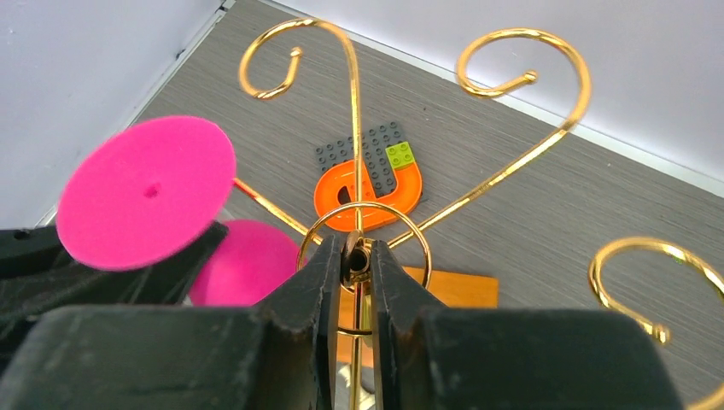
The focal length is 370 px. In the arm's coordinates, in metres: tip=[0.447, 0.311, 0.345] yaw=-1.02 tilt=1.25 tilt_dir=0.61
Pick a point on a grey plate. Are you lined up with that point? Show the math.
Grey plate: at (371, 175)
Spot straight below the gripper: (356, 247)
Error right in the picture ~ -0.034 m (measured in the arm's xy plane; from this camera angle, the point appears right of the landing spot)
Error up in the picture ~ 0.180 m
Picture right, in the arm's axes = (cos(yaw), sin(yaw)) = (cos(-1.02), sin(-1.02)) = (0.523, -0.852)
Picture up, in the arm's axes = (-sin(yaw), cos(yaw)) = (0.852, 0.523)
Move = error right * picture right + error up * picture up = -0.034 * (0.523, -0.852) + 0.180 * (0.852, 0.523) = (0.136, 0.123) m
New position = tip + move = (0.447, 0.311) + (0.136, 0.123) = (0.583, 0.434) m
Distance to move = sqrt(0.136**2 + 0.123**2) = 0.183 m
Lined up (within 0.02 m)? 0.183 >= 0.02, so no
